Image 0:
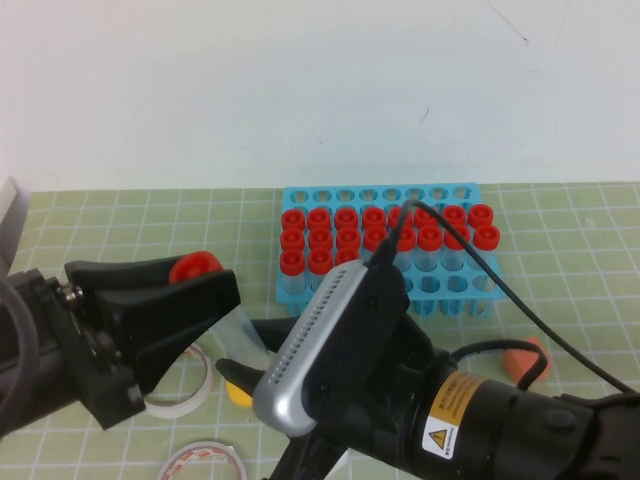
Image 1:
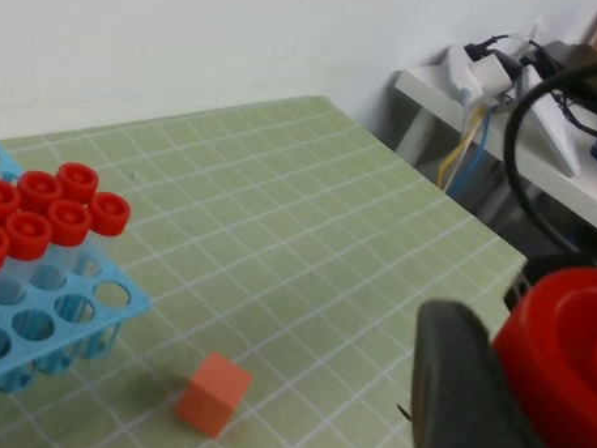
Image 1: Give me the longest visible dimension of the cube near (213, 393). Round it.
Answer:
close to 5 cm
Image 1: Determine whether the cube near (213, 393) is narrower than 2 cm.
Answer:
No
